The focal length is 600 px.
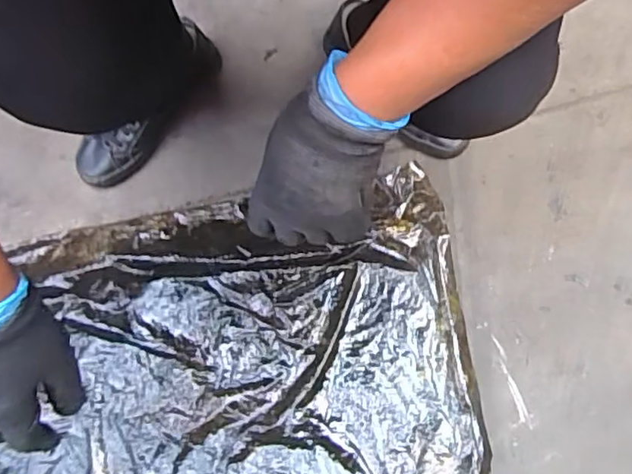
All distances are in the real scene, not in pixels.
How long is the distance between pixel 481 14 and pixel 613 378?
572 millimetres

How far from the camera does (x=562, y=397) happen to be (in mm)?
731

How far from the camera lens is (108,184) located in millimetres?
836

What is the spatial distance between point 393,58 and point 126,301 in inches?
22.01

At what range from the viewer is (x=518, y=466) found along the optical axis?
711 millimetres

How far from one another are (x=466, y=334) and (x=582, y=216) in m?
0.23

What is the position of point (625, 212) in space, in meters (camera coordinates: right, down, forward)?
(0.419, -0.035, 0.796)

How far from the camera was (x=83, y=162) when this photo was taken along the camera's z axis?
82.1 centimetres

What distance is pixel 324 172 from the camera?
0.43 metres

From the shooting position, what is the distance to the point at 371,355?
30.02 inches

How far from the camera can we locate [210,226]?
805mm

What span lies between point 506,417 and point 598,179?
1.132 ft

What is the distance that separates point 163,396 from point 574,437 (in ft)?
1.62

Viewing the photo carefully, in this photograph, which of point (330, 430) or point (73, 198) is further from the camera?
point (73, 198)

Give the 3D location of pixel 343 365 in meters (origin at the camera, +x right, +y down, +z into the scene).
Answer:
(0.036, 0.157, 0.760)

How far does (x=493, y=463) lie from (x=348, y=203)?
0.44m

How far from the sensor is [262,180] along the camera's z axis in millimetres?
449

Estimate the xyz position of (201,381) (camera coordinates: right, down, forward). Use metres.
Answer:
(-0.139, 0.175, 0.764)

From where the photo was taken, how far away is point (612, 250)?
77.8cm
